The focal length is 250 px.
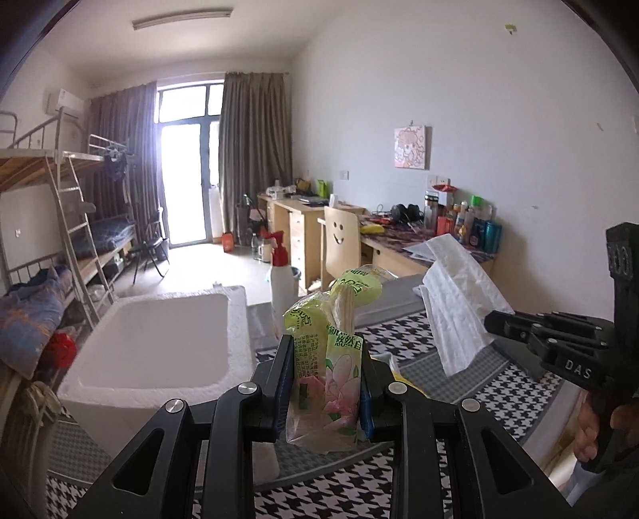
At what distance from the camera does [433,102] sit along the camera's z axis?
1130 mm

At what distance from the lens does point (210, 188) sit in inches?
132.18

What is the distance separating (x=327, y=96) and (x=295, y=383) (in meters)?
2.979

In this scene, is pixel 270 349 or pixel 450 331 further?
pixel 270 349

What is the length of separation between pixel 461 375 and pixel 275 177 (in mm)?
3770

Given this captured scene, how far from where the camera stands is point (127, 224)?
2.540m

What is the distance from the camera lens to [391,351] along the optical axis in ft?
1.357

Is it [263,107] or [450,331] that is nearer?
[450,331]

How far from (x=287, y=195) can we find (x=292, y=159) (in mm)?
1008

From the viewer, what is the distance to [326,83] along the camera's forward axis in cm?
216.6

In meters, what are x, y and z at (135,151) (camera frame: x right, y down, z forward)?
(-2.689, -1.824, 2.430)

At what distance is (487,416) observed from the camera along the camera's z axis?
0.054m

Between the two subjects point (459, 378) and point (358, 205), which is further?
point (358, 205)

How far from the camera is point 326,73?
2099 millimetres

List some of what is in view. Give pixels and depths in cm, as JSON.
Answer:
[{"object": "green tissue packet", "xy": [330, 359], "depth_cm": 9.4}]

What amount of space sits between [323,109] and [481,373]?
294.5 cm

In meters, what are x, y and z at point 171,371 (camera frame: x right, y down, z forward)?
(-0.192, 0.119, 0.257)

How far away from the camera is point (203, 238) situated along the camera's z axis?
3598mm
